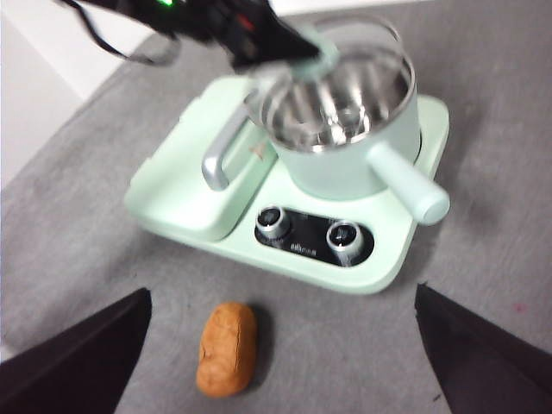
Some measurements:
If the gripper's fingertips can go 7 inches, is the knob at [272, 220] close enough to reach in a straight line? Answer yes or no.
No
If the gripper moves to the left, does it get farther from the potato? Answer yes or no.
No
On screen, relative to the potato, is the knob up or down?
Up
If the gripper were moved 6 inches forward, would its fingertips pass beyond the potato? Answer yes or no.
No
